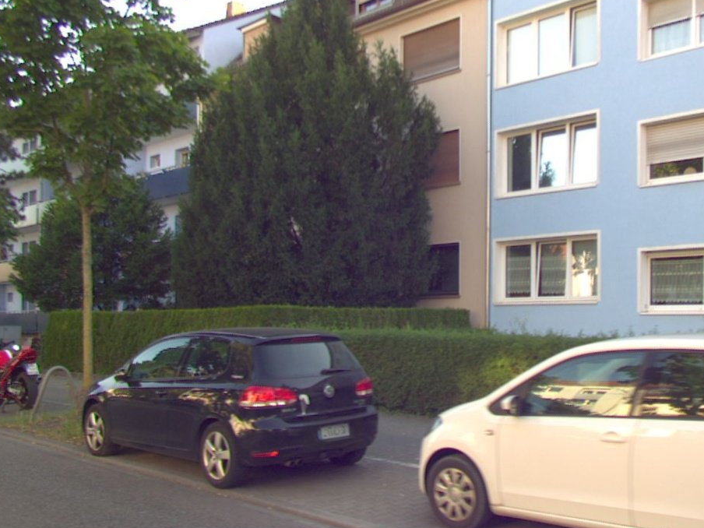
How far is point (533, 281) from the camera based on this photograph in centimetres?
1920

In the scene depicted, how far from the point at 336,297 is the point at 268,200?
9.14 ft

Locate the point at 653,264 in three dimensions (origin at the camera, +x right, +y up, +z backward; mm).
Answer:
(6855, -2, -17150)

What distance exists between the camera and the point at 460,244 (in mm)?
20806

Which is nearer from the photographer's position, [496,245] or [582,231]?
[582,231]

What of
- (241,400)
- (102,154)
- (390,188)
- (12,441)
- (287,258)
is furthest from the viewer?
(390,188)

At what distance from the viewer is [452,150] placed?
70.2ft

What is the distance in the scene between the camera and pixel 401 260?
1917 centimetres

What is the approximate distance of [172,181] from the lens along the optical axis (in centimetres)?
3166

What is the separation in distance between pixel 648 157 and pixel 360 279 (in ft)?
23.7

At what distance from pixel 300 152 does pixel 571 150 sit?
21.4ft

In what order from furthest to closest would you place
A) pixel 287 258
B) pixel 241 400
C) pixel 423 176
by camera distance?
1. pixel 423 176
2. pixel 287 258
3. pixel 241 400

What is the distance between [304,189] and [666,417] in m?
13.8

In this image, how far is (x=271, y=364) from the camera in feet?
23.8

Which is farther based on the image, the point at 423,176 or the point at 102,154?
the point at 423,176

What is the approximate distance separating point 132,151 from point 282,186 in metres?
6.79

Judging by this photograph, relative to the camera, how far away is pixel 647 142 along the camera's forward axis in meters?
17.1

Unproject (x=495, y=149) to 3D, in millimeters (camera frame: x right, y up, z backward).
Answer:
(3728, 2869, -19935)

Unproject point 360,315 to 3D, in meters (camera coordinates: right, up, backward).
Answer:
(0.21, -1.12, -17.43)

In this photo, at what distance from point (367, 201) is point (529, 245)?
4315 millimetres

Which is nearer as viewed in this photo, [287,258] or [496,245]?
[287,258]

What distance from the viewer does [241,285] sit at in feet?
60.1

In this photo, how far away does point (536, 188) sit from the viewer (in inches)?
901
